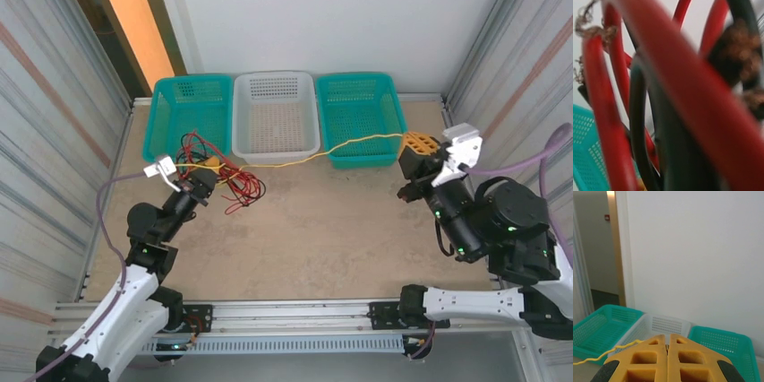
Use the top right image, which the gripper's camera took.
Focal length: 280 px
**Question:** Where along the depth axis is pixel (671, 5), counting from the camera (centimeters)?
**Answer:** 77 cm

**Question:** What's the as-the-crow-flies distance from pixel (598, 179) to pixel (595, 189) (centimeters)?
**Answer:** 5 cm

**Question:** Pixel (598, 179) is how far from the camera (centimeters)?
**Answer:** 72 cm

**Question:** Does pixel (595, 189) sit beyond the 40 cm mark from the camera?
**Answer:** Yes

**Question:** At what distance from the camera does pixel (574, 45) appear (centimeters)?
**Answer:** 68 cm

